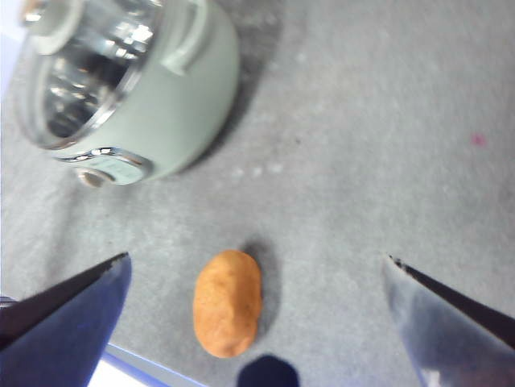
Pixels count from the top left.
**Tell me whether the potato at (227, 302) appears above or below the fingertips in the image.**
Below.

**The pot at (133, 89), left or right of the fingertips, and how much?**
Left by 4.6 inches.

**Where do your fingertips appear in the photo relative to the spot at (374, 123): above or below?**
Below.

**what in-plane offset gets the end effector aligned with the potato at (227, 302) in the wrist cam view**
Left by 1.2 inches, then down by 5.1 inches.

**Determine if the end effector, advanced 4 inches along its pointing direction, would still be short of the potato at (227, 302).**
Yes.

